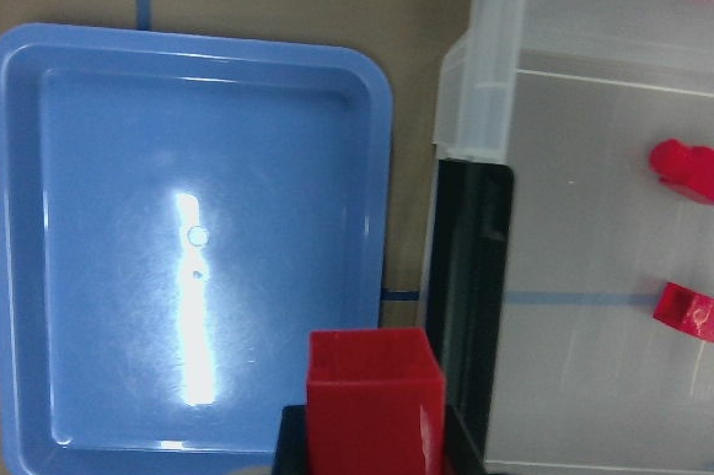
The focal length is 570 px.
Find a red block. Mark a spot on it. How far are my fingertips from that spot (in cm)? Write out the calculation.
Where the fingertips would meet: pixel (368, 439), depth: about 16.0 cm
Red block: pixel (374, 379), depth: about 13.0 cm
Ahead = object depth - fingertip depth = 13.0 - 16.0 = -3.0 cm
Right of the fingertips: about -0.1 cm
Down from the fingertips: about -2.5 cm
Straight-line distance = sqrt(ahead^2 + right^2 + down^2) = sqrt((-3.0)^2 + (-0.1)^2 + (-2.5)^2) = 3.9 cm
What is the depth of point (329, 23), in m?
0.391
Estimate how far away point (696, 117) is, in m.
0.419
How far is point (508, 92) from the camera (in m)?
0.268
